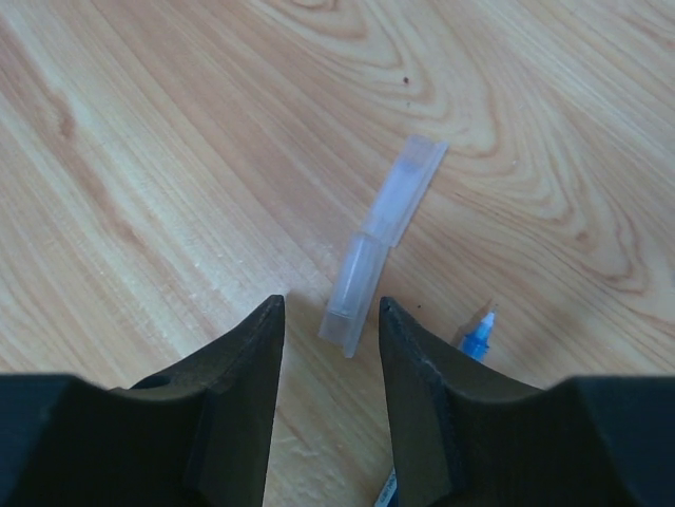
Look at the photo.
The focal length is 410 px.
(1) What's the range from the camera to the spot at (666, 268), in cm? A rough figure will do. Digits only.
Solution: 14
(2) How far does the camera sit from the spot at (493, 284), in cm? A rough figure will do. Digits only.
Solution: 15
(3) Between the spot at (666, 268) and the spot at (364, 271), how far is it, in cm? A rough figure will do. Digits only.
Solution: 11
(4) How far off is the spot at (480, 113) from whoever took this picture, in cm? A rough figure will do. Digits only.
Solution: 15
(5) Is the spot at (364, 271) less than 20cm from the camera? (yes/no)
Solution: Yes.
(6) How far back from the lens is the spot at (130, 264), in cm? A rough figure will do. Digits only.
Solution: 17
